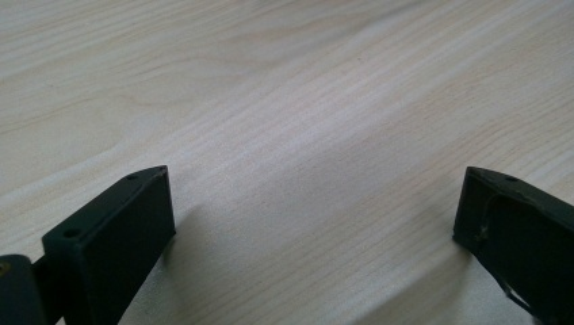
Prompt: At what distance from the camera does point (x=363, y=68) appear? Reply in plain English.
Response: 130 mm, roughly.

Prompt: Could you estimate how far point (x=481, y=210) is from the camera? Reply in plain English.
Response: The camera is 75 mm from point (x=481, y=210).

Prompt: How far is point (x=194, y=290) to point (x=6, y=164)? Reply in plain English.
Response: 91 mm or so.

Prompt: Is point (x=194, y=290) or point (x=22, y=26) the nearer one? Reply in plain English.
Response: Point (x=194, y=290), by the look of it.

